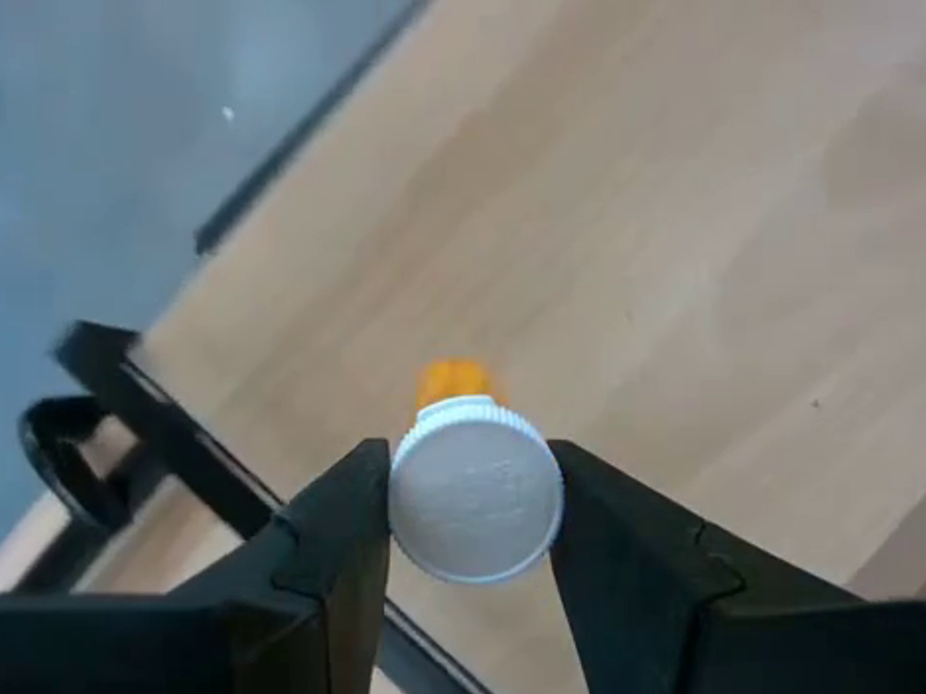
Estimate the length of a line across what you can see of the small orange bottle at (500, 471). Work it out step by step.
Actual size: about 2.3 cm
Opposite edges: (391, 471), (560, 471)
Size in the image = 560 - 391 = 169 px
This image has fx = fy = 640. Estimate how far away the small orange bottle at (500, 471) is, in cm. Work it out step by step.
Distance from the camera = focal length * actual size / size in the image = 640 * 2.3 / 169 = 8.7 cm
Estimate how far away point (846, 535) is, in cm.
16.8
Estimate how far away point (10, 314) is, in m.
1.156
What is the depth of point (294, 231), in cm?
18.4
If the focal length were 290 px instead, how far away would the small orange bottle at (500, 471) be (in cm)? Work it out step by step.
Distance from the camera = focal length * actual size / size in the image = 290 * 2.3 / 169 = 3.9 cm
